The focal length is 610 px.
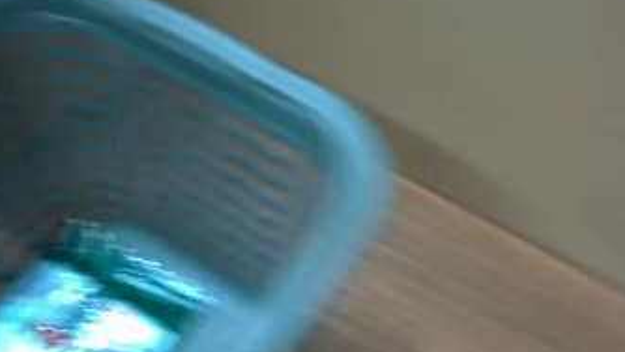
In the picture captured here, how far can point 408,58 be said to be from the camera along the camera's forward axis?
22.94 inches

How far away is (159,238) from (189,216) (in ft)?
0.234

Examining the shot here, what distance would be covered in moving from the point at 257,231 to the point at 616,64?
307 millimetres

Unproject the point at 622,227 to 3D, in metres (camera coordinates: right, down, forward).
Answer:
(0.299, 0.050, 0.566)

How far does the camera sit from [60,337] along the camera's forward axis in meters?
0.500

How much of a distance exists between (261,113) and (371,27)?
255mm

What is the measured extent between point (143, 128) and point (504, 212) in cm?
38.8

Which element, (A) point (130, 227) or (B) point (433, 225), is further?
(B) point (433, 225)

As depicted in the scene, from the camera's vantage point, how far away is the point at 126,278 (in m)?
0.539

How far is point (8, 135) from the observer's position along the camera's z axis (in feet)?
1.425

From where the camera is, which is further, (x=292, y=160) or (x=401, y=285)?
(x=401, y=285)

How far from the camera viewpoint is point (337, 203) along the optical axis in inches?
11.93

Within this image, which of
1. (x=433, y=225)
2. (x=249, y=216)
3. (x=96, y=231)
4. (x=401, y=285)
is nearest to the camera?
(x=249, y=216)

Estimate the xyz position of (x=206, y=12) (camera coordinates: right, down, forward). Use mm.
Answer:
(-121, -189, 714)

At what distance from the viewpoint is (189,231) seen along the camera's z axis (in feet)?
1.706

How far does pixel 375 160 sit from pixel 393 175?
37.8 cm

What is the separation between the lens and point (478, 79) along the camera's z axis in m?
0.550

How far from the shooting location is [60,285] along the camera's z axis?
0.531 m

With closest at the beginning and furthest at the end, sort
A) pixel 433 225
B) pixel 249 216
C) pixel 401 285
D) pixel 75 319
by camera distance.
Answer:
pixel 249 216, pixel 75 319, pixel 401 285, pixel 433 225

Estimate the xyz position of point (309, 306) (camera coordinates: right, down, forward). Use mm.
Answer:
(-1, 57, 265)

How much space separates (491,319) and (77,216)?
397mm

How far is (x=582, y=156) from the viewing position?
53.8 centimetres

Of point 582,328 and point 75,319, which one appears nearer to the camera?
point 75,319
